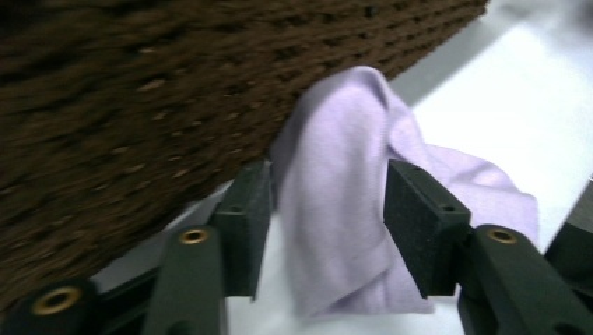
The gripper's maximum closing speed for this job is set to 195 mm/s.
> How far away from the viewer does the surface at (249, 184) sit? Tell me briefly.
87 mm, roughly.
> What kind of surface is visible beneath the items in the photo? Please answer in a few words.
A smooth white surface
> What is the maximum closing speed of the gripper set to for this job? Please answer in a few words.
195 mm/s
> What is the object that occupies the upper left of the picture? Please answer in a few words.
A dark brown, woven-textured object
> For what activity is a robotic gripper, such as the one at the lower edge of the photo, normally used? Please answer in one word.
Grasping
